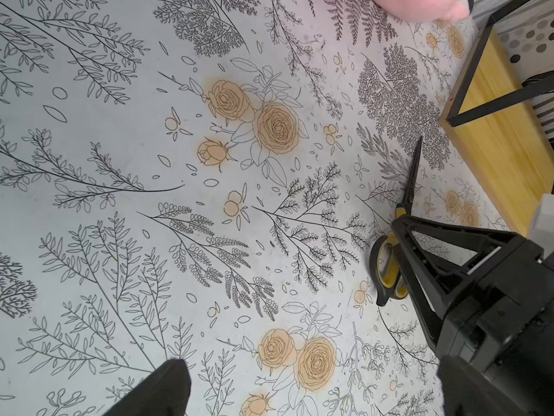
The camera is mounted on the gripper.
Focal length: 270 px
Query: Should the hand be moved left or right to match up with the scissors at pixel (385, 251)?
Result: Right.
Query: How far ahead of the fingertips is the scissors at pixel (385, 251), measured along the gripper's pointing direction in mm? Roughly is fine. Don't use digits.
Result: One hundred sixty-one millimetres.
